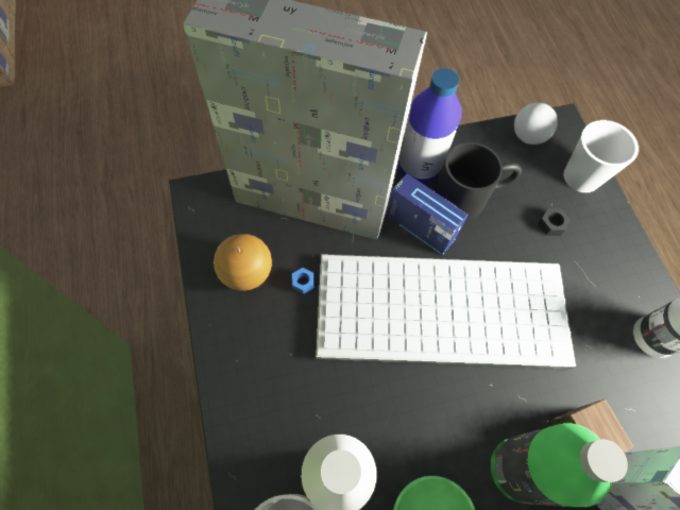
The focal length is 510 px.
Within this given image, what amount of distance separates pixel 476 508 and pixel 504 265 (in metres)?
0.282

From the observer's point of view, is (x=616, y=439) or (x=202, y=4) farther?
(x=616, y=439)

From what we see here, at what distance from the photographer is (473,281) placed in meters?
0.631

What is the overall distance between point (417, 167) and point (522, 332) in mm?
245

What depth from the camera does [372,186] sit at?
55.9 cm

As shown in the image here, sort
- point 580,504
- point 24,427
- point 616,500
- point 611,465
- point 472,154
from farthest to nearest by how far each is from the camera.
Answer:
point 24,427 > point 472,154 > point 616,500 > point 580,504 > point 611,465

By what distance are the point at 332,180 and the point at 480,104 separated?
3.968 feet

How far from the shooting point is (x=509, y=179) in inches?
26.56

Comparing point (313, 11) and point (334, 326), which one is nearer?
point (313, 11)

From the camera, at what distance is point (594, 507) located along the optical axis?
1.788 ft

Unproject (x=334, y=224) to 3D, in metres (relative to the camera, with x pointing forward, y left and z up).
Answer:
(0.664, 0.008, 0.039)

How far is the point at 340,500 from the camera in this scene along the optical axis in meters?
0.400

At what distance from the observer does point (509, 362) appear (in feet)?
1.947

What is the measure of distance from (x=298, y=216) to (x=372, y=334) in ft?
0.605

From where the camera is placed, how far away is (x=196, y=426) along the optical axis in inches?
46.96

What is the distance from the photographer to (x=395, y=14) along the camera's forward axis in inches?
69.96

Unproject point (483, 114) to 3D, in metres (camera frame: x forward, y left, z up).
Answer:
(1.606, -0.450, 0.440)

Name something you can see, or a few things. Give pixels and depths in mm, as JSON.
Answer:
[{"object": "keyboard", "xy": [442, 311], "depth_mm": 613}, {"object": "nut", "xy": [558, 218], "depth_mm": 683}, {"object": "bottle", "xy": [558, 466], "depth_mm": 421}]
